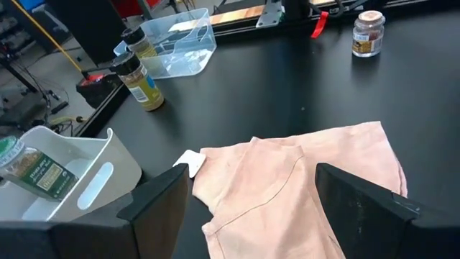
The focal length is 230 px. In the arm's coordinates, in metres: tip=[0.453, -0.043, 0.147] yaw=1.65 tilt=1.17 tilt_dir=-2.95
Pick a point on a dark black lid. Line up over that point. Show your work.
Dark black lid: pixel (125, 64)
Going straight down, the gripper lands at: (281, 253)
Gap right in the picture ≈ -0.203 m
Gap up in the picture ≈ 0.286 m
Picture right, in the arm's axes = (cos(yaw), sin(yaw)) = (cos(1.65), sin(1.65)) = (-0.079, 0.997)
Picture up, in the arm's axes = (-sin(yaw), cos(yaw)) = (-0.997, -0.079)
Move = gap right · picture right + gap up · picture up = -0.203 · (-0.079, 0.997) + 0.286 · (-0.997, -0.079) = (-0.269, -0.225) m
Target = tip + move = (0.453, -0.043) + (-0.269, -0.225) = (0.184, -0.268) m
Length of the move = √((-0.269)² + (-0.225)²) = 0.351 m
Lined up before the move (within 0.02 m)? 0.351 ≥ 0.02, so no
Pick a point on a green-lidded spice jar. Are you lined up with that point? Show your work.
Green-lidded spice jar: pixel (29, 168)
Going straight down, the gripper lands at: (281, 253)
Gap right in the picture ≈ -0.309 m
Gap up in the picture ≈ 0.121 m
Picture right, in the arm's axes = (cos(yaw), sin(yaw)) = (cos(1.65), sin(1.65)) = (-0.079, 0.997)
Picture up, in the arm's axes = (-sin(yaw), cos(yaw)) = (-0.997, -0.079)
Move = gap right · picture right + gap up · picture up = -0.309 · (-0.079, 0.997) + 0.121 · (-0.997, -0.079) = (-0.096, -0.318) m
Target = tip + move = (0.453, -0.043) + (-0.096, -0.318) = (0.357, -0.361) m
Length of the move = √((-0.096)² + (-0.318)²) = 0.332 m
Lined up (within 0.02 m)? 0.332 ≥ 0.02, so no
